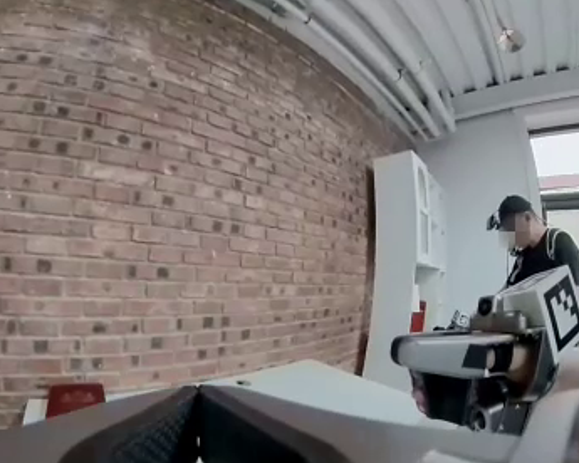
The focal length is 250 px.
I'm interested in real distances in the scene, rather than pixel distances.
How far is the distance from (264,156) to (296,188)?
0.775ft

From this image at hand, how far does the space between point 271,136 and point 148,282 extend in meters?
0.86

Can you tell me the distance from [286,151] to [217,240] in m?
0.60

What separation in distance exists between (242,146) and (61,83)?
0.72 meters

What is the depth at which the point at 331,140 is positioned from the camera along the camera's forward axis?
159.3 centimetres

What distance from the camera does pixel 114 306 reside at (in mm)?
605

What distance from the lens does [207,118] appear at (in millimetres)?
930

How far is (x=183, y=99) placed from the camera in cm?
85.9

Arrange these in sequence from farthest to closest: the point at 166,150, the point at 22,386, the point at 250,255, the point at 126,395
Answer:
1. the point at 250,255
2. the point at 166,150
3. the point at 126,395
4. the point at 22,386

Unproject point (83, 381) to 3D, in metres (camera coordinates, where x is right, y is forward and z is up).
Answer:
(-0.584, 0.493, -0.450)

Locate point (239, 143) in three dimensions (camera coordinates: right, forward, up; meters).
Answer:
(-0.195, 1.039, 0.374)

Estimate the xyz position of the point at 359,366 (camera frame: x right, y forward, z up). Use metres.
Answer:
(0.540, 1.689, -0.917)

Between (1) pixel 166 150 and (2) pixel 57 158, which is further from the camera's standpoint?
(1) pixel 166 150

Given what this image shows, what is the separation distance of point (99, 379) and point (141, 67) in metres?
1.10

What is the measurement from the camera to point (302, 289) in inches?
49.41

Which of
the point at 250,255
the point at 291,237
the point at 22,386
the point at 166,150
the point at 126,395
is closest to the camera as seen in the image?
the point at 22,386

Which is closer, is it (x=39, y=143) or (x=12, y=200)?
(x=12, y=200)

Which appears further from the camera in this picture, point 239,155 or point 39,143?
point 239,155

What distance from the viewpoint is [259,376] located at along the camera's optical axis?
0.95 metres

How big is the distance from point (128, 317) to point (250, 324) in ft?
1.67

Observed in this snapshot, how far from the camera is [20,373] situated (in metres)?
0.36

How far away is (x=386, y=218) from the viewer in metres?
1.72

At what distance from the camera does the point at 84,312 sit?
0.53 metres
